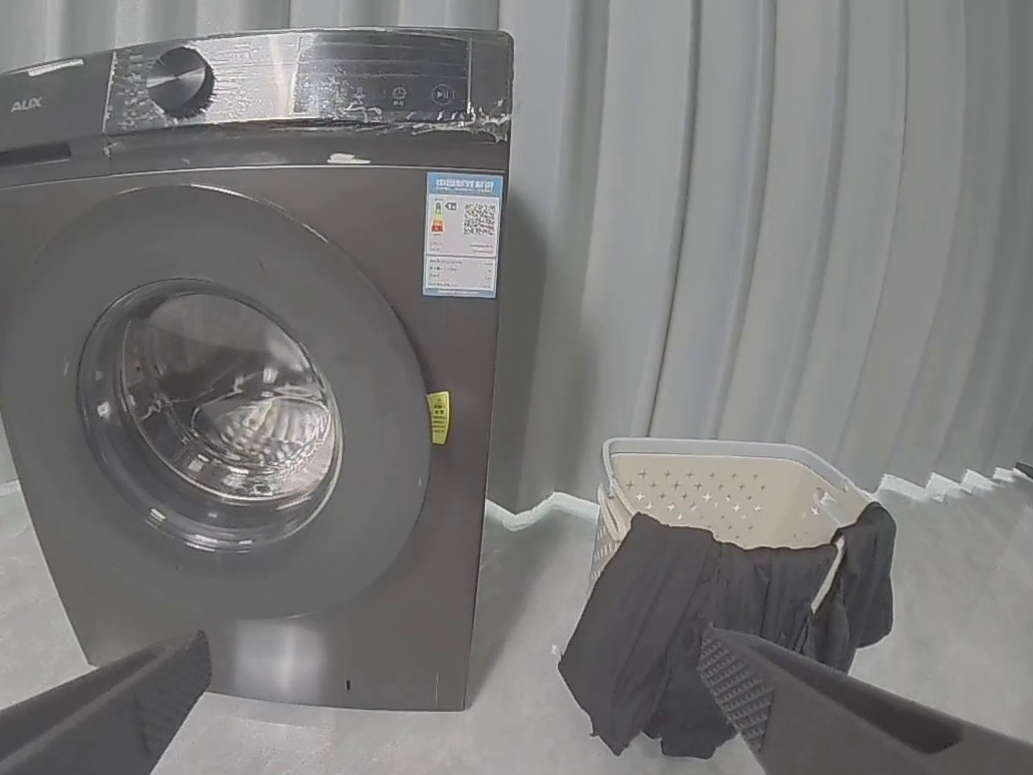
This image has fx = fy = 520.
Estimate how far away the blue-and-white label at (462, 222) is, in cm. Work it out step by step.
True span ~ 11.0 cm
Edges: (458, 296), (466, 174)
Span in pixels = sqrt((466 - 458)**2 + (296 - 174)**2) = 122 px
Distance = focal length * true span / span in pixels = 520 * 11.0 / 122 = 46.9 cm
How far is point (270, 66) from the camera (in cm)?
40.6
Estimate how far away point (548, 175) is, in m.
0.939
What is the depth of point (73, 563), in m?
0.590
